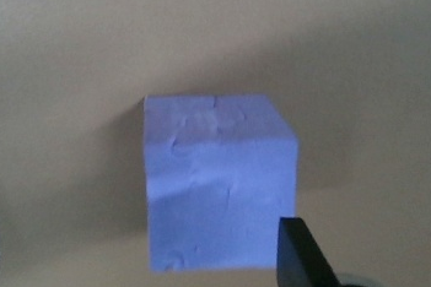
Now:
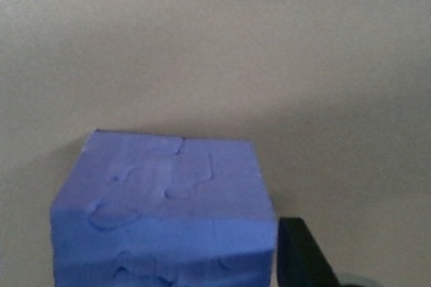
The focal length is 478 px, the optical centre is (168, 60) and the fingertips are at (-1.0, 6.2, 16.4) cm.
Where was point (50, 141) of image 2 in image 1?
[112, 108]
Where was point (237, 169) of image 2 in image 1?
[261, 111]
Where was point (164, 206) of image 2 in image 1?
[220, 137]
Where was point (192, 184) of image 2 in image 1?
[233, 122]
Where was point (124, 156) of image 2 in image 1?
[178, 110]
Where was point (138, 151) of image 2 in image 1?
[186, 106]
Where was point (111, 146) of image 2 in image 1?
[165, 105]
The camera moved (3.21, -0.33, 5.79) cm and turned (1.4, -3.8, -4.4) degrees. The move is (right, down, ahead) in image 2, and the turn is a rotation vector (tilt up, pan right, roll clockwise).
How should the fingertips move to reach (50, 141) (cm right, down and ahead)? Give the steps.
Same point in image 1: (112, 108)
Lens distortion: small
With the camera's turn undone = (112, 108) rotated by (-1.4, 3.8, 4.4) degrees = (140, 116)
Shift in x = 140 - 50 = 90 px
Pixels from centre = 140 - 168 = -28 px
Depth = (focal length · move right - pixels from centre · move ahead) / shift = (478 · 3.21 - (-28) · 5.79) / 90 = (1534.38 - (-162.12)) / 90 = 1696.5 / 90 = 18.9 cm
Right of the camera = (x - centre x) · depth / focal length = (50 - 168) · 18.9 / 478 = -4.7 cm
Down from the camera = (y - centre y) · depth / focal length = (141 - 60) · 18.9 / 478 = 3.2 cm
Offset = (right, down, depth) - fingertips = (-4.7, 3.2, 18.9) - (-1.0, 6.2, 16.4) = (-3.7, -3.0, 2.5) cm
Between the fingers? no
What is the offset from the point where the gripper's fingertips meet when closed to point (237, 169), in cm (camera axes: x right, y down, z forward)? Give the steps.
Same point in image 1: (261, 111)
Lens distortion: small
With the camera's turn undone = (261, 111) rotated by (-1.4, 3.8, 4.4) degrees = (290, 132)
Shift in x = 290 - 237 = 53 px
Pixels from centre = 290 - 168 = 122 px
Depth = (focal length · move right - pixels from centre · move ahead) / shift = (478 · 3.21 - 122 · 5.79) / 53 = (1534.38 - 706.38) / 53 = 828 / 53 = 15.6 cm
Right of the camera = (x - centre x) · depth / focal length = (237 - 168) · 15.6 / 478 = 2.3 cm
Down from the camera = (y - centre y) · depth / focal length = (169 - 60) · 15.6 / 478 = 3.6 cm
Offset = (right, down, depth) - fingertips = (2.3, 3.6, 15.6) - (-1.0, 6.2, 16.4) = (3.3, -2.6, -0.8) cm
Between the fingers? no
